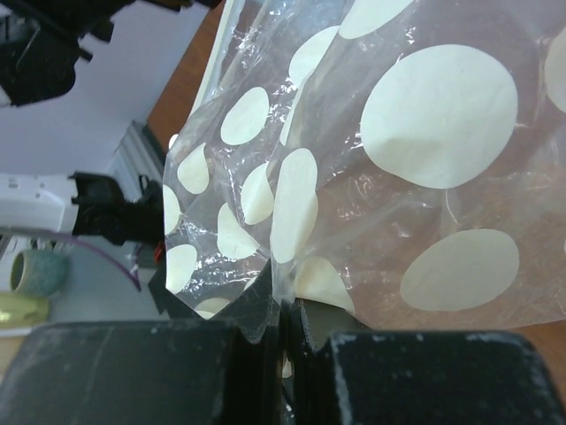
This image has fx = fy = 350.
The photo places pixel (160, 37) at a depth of 66 cm.
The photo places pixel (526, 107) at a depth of 9 cm.
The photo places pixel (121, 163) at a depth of 73 cm.
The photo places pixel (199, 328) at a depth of 3 cm.
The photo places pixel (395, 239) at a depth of 10 cm.
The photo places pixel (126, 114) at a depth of 72 cm.
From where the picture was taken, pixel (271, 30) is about 18 cm away.
